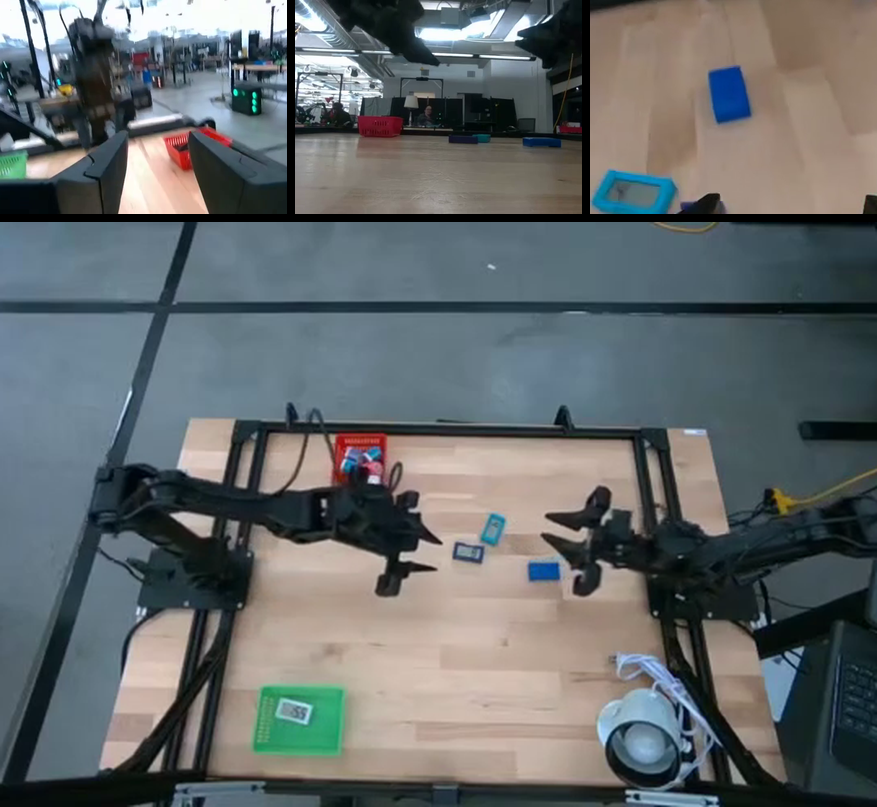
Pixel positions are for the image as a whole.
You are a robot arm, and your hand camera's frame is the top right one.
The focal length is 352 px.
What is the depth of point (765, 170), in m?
0.306
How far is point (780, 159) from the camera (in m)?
0.312
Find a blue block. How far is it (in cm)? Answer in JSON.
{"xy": [728, 94], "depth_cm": 34.4}
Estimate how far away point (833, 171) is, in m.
0.298
